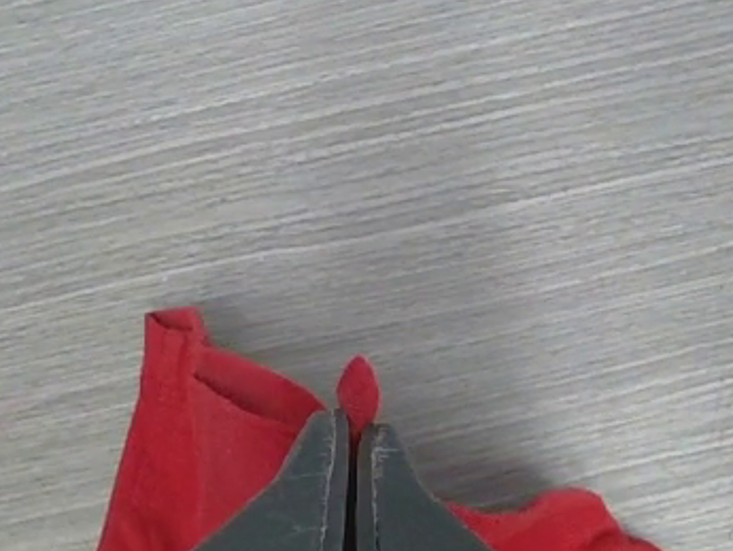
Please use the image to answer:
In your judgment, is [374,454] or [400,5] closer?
[374,454]

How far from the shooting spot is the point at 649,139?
0.293 metres

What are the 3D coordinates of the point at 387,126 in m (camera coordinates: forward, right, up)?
(0.295, 0.007, 0.051)

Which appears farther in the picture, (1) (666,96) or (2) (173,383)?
(1) (666,96)

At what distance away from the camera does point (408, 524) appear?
9.2 cm

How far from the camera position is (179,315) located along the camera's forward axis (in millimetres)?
279

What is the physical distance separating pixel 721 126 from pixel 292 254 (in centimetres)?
15.6

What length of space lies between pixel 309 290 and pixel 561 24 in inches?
5.11

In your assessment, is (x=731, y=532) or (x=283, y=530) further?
(x=731, y=532)

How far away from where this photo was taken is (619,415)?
0.909ft

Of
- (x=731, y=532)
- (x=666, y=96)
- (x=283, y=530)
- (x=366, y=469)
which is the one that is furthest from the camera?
(x=666, y=96)

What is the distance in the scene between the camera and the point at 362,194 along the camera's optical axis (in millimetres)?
291

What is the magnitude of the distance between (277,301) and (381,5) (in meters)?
0.111

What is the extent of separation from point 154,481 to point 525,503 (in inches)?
4.83

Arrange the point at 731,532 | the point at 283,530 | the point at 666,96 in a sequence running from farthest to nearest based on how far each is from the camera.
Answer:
the point at 666,96, the point at 731,532, the point at 283,530

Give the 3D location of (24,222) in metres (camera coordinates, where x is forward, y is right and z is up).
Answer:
(0.290, -0.119, 0.018)

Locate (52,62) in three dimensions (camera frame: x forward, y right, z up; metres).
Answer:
(0.300, -0.111, 0.075)

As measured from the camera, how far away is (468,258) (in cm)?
28.7

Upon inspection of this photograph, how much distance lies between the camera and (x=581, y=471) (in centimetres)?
27.4

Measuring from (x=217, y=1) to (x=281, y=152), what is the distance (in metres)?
0.060

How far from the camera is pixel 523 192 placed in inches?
11.44

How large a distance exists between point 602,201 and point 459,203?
0.049 meters

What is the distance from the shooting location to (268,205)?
29.0cm
